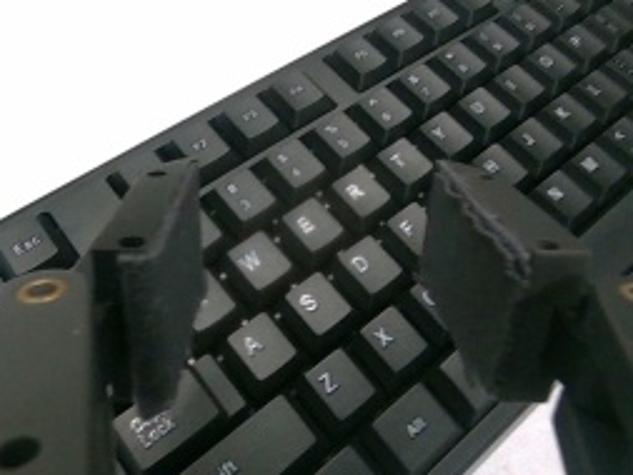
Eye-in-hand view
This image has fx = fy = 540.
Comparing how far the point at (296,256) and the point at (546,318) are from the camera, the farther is the point at (296,256).
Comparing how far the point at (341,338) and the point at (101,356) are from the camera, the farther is the point at (341,338).
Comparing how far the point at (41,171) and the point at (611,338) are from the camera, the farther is the point at (41,171).
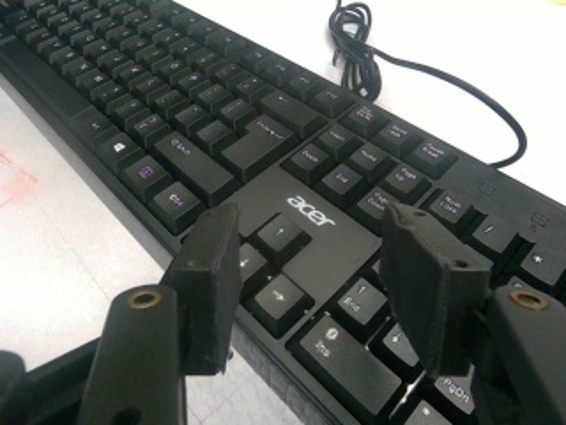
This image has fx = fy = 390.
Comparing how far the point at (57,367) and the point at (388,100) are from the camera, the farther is the point at (388,100).
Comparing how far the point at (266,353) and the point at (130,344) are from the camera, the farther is the point at (266,353).
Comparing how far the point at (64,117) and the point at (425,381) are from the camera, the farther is the point at (64,117).
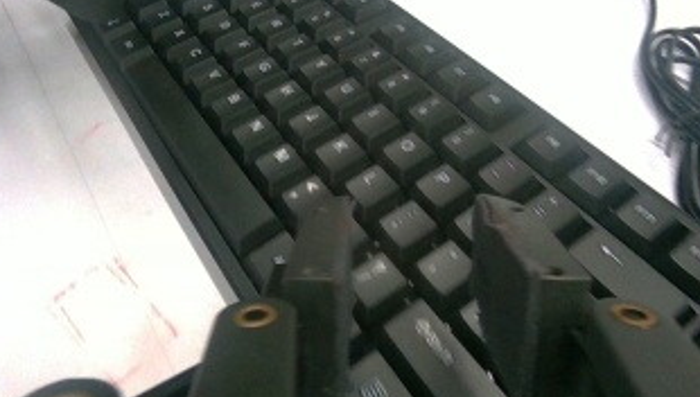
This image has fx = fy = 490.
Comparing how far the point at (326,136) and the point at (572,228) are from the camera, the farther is the point at (326,136).
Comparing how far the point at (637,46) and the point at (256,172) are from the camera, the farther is the point at (637,46).
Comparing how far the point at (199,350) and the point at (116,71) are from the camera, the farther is the point at (116,71).
